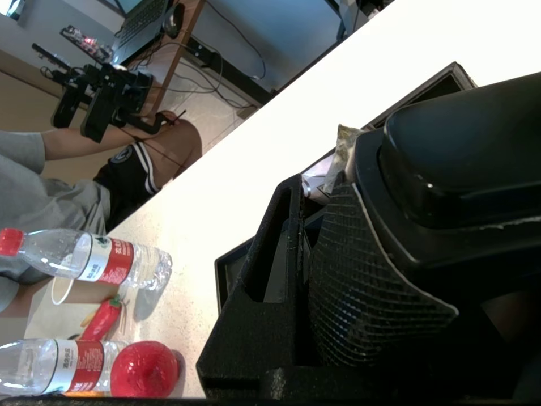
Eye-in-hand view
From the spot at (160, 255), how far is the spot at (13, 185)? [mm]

792

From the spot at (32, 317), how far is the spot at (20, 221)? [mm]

291

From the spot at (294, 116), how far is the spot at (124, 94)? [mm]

751

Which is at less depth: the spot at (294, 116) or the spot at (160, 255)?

spot at (294, 116)

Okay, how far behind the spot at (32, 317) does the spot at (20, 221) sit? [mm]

142

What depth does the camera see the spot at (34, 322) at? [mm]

928

